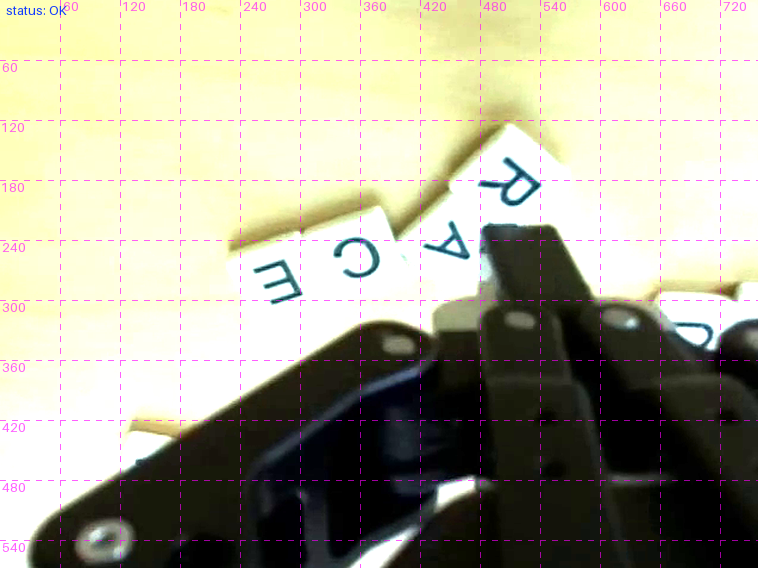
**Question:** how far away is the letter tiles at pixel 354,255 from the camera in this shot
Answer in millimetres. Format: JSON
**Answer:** {"value_mm": 194}

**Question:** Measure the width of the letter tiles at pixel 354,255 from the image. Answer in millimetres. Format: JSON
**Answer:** {"value_mm": 19}

